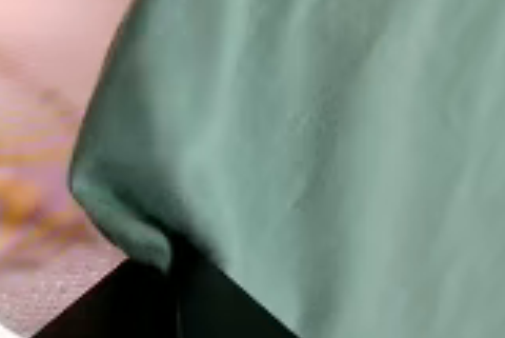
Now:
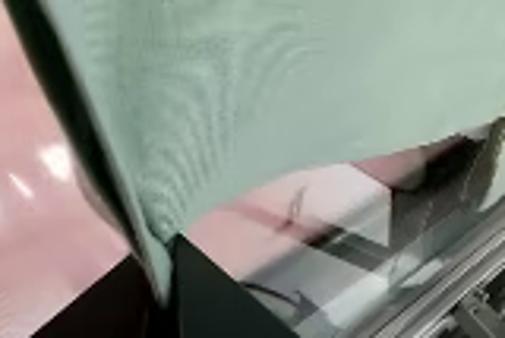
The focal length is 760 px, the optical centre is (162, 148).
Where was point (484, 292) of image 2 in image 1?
out of view
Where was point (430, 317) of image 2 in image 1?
out of view
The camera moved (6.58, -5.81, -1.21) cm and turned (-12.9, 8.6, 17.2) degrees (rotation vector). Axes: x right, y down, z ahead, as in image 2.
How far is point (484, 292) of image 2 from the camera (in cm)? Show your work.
In image 1: out of view, so can't triangulate
Estimated depth ≈ 63.1 cm
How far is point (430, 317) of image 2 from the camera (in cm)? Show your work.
In image 1: out of view, so can't triangulate
Estimated depth ≈ 56.7 cm
